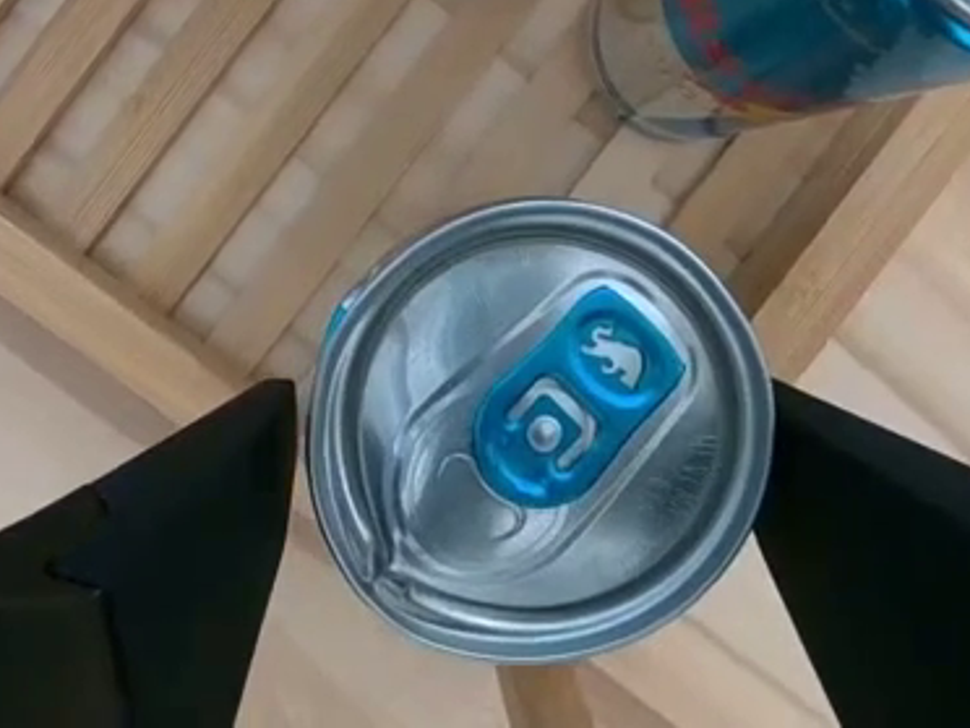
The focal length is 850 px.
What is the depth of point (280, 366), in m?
0.227
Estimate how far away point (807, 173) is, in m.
0.234
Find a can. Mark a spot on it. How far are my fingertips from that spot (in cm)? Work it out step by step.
Where the fingertips would meet: at (525, 409), depth ≈ 10.9 cm
Can: at (541, 426), depth ≈ 9.1 cm
Ahead = object depth − fingertip depth = 9.1 − 10.9 = -1.8 cm
Right of the fingertips ≈ 0.0 cm
Down from the fingertips ≈ -0.1 cm
Total distance = √(ahead² + right² + down²) = √((-1.8)² + 0.0² + (-0.1)²) = 1.8 cm
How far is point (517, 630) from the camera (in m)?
0.093
